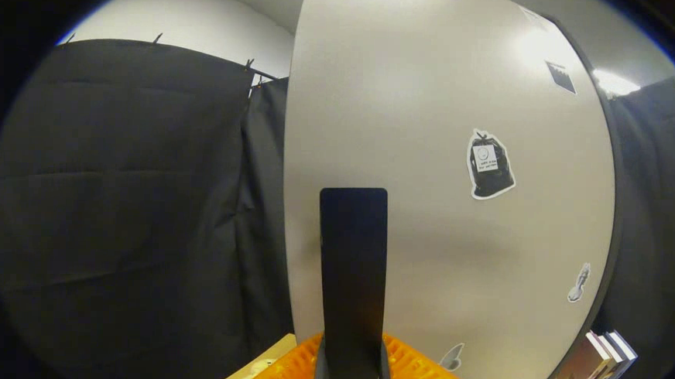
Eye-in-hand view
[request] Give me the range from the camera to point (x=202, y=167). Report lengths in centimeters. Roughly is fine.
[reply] 93cm
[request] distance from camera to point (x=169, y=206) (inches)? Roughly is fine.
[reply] 31in
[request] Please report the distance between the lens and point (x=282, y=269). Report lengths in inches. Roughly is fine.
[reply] 36in
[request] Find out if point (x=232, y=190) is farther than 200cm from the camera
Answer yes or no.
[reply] no
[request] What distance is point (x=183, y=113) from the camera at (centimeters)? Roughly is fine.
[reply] 88cm
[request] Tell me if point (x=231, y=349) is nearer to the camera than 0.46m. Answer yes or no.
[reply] no
